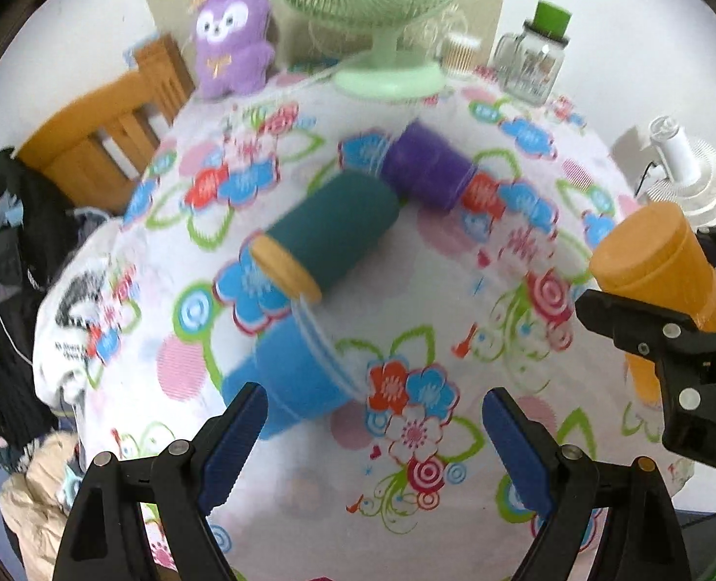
How much depth separates pixel x=421, y=417 from pixel x=355, y=268?
A) 49 mm
B) 8 mm
C) 14 mm
D) 26 mm
A)

How much depth separates pixel x=367, y=407 from pixel x=446, y=198?
A) 33 mm
B) 8 mm
C) 67 mm
D) 17 mm
A)

How much depth separates pixel x=381, y=423 from pixel x=135, y=210?
A) 46 mm
B) 98 mm
B)

Pixel x=611, y=191 is how far from the camera?
A) 472 mm
B) 286 mm
B)

